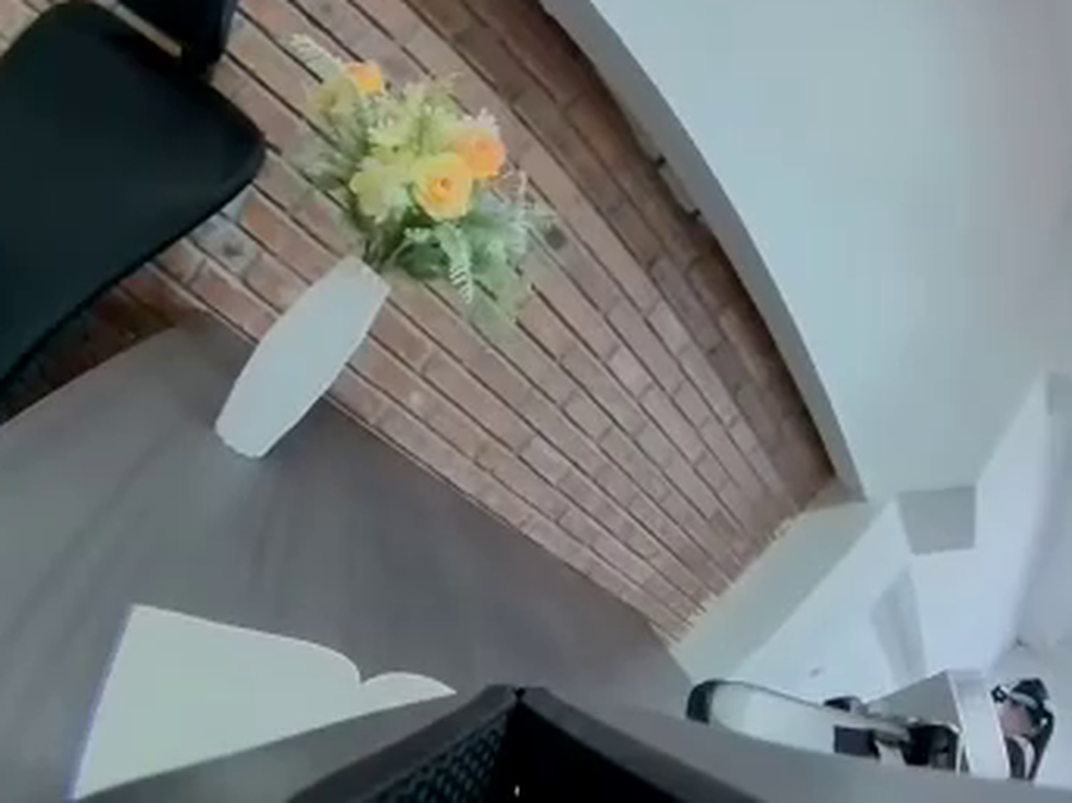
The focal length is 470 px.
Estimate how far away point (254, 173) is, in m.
0.421
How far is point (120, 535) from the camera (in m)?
0.243
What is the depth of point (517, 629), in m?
0.565
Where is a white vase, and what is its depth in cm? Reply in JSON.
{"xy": [307, 348], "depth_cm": 42.0}
